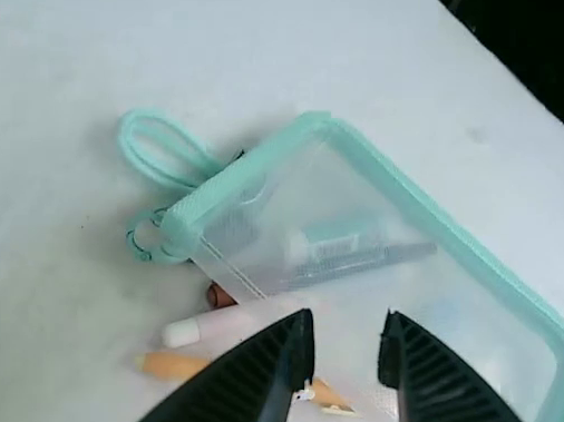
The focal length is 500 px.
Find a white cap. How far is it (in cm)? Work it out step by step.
Pixel: (183, 332)
Edges: (162, 338), (198, 329)
Apparent size = √((198 − 162)² + (338 − 329)²) = 37 px
True size ≈ 1.6 cm
Depth = focal length × true size ÷ apparent size = 500 × 1.6 ÷ 37 = 21.6 cm
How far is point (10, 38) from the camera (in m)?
0.264
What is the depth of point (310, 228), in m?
0.282
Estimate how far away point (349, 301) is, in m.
0.270
